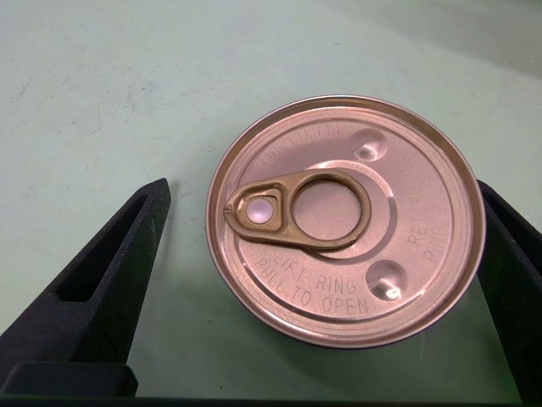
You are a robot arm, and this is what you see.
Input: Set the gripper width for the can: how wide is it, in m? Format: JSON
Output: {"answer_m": 0.066}
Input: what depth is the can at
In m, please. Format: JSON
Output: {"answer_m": 0.092}
